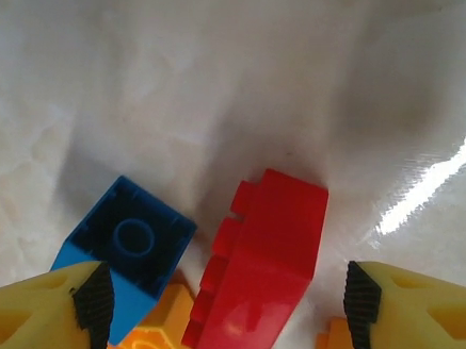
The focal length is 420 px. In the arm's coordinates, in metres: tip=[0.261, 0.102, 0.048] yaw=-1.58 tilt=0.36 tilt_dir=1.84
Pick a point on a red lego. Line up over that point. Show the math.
Red lego: pixel (264, 252)
Where the gripper would land: (241, 255)
Error right in the image ≈ 0.005 m
Error up in the image ≈ 0.003 m
Image right, in the arm's axes = (cos(yaw), sin(yaw)) = (cos(-1.58), sin(-1.58)) = (-0.009, -1.000)
Image up, in the arm's axes = (-sin(yaw), cos(yaw)) = (1.000, -0.009)
Move = error right × image right + error up × image up = 0.005 × (-0.009, -1.000) + 0.003 × (1.000, -0.009) = (0.003, -0.005) m
Target = tip + move = (0.261, 0.102) + (0.003, -0.005) = (0.264, 0.097) m
Length of the move = √(0.003² + (-0.005)²) = 0.006 m
Lined up before the move (within 0.02 m)? 0.006 < 0.02, so yes
